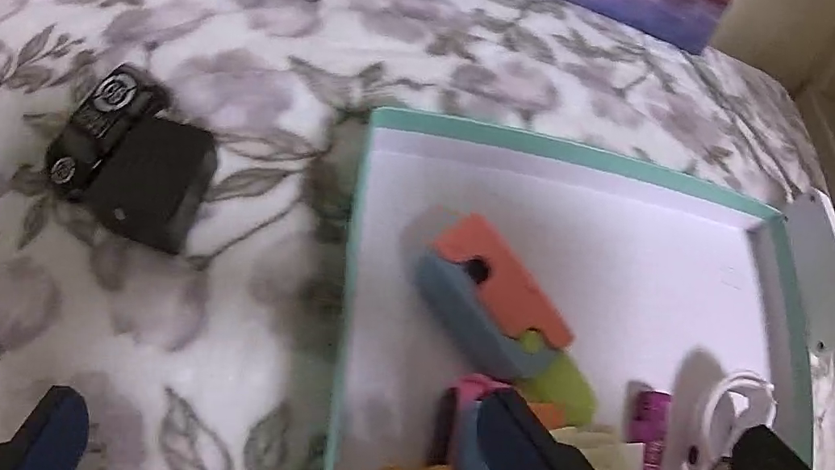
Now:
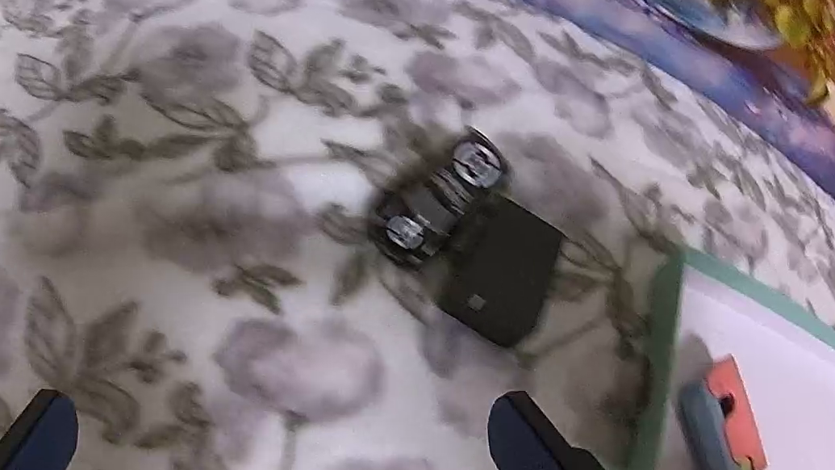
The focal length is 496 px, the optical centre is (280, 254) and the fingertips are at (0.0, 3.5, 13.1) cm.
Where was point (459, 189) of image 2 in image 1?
[96, 119]
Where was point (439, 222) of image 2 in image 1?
[85, 153]
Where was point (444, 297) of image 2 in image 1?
[95, 217]
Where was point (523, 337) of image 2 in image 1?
[188, 241]
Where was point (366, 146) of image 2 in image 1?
[55, 109]
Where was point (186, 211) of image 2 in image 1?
out of view
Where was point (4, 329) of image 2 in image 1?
out of view
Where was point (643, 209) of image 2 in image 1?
[340, 88]
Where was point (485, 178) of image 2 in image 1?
[121, 103]
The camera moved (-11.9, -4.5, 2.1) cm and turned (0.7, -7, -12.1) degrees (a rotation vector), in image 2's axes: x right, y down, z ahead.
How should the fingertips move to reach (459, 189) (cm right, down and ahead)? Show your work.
Same point in image 1: (96, 119)
Lens distortion: too large to triangulate
Estimated depth ≈ 19.9 cm
Right of the camera ≈ 7.6 cm
Down from the camera ≈ -2.7 cm
Offset = (right, down, depth) - fingertips = (7.6, -2.7, 19.9) - (0.0, 3.5, 13.1) = (7.6, -6.2, 6.8) cm
If I closed now, would that point be between the fingertips? no
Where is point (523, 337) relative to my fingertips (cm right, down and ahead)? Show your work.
Same point in image 1: (188, 241)
Lens distortion: too large to triangulate
Estimated depth ≈ 18.4 cm
Right of the camera ≈ 10.0 cm
Down from the camera ≈ 3.4 cm
Offset = (right, down, depth) - fingertips = (10.0, 3.4, 18.4) - (0.0, 3.5, 13.1) = (10.0, -0.1, 5.3) cm
If I closed now, would that point be between the fingertips? no
